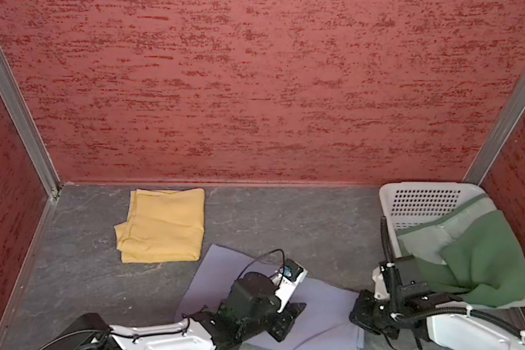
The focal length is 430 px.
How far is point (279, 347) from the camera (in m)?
0.922
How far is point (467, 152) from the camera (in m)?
1.201
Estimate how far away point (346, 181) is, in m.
1.283
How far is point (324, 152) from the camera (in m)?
1.189
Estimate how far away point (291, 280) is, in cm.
76.8
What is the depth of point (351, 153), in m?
1.196
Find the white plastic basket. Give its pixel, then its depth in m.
(402, 205), 1.144 m
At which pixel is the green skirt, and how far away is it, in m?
(473, 247), 1.002 m
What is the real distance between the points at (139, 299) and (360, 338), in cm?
50.2
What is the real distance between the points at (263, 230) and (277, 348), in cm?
33.9
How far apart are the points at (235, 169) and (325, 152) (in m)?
0.259
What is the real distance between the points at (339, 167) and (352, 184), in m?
0.086
